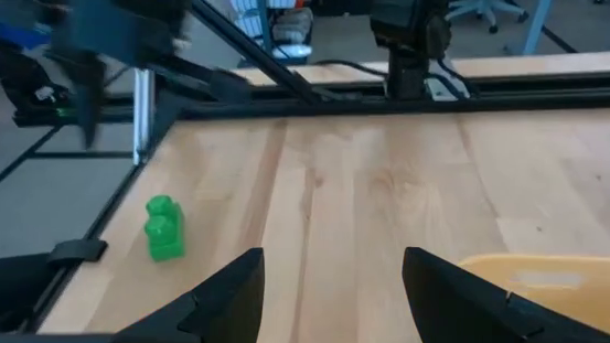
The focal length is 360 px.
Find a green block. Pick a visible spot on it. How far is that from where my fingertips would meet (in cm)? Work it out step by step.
Where the fingertips would meet: at (333, 261), depth ≈ 10.9 cm
Green block: at (163, 227), depth ≈ 33.1 cm
Forward = object depth - fingertip depth = 33.1 - 10.9 = 22.2 cm
Right of the fingertips ≈ -13.7 cm
Down from the fingertips ≈ 0.7 cm
Distance = √(forward² + right² + down²) = √(22.2² + (-13.7)² + 0.7²) = 26.1 cm
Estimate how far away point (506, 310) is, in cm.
6.5
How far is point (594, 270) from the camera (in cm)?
21.8
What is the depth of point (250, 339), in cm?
8.7
